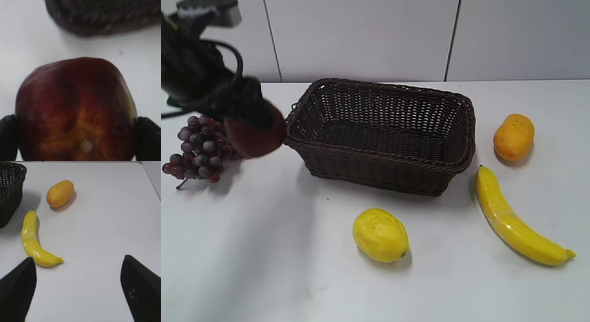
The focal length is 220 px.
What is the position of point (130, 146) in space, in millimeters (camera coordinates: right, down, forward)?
(23, 30, 106)

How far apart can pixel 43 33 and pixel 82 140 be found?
235 millimetres

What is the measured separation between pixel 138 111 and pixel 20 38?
0.660 ft

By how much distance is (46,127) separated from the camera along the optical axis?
0.318ft

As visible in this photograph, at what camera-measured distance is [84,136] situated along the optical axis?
99mm

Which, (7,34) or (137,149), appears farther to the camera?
(7,34)

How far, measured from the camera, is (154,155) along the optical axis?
0.10 meters

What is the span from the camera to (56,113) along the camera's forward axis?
3.79 inches

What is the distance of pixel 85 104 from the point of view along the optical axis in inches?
3.91

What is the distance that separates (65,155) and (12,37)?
235 millimetres

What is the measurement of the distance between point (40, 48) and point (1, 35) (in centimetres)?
5.4

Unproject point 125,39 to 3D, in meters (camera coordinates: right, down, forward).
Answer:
(0.067, -0.061, 0.338)

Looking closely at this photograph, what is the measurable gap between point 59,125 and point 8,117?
34 mm

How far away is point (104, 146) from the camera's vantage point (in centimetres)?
10.0

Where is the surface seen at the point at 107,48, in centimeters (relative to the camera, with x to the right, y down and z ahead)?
(4.0, -4.7, 33.1)

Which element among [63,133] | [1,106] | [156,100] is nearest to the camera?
[63,133]

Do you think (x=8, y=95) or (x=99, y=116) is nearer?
(x=99, y=116)

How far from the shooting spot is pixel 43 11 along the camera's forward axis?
0.31 m

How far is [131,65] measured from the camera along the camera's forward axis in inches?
13.39

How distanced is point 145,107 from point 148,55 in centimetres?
7.8

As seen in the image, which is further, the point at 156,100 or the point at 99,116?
the point at 156,100

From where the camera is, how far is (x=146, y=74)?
346 millimetres

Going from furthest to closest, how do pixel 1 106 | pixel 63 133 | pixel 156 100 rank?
pixel 156 100 → pixel 1 106 → pixel 63 133
